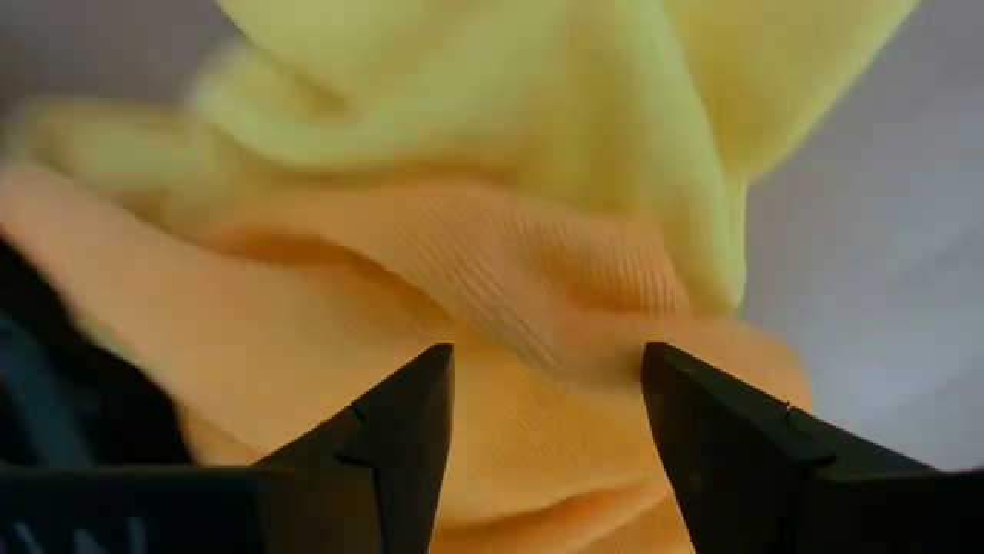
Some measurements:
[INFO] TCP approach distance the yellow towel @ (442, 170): 31mm
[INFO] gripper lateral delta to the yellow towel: left 24mm
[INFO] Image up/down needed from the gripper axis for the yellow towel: up
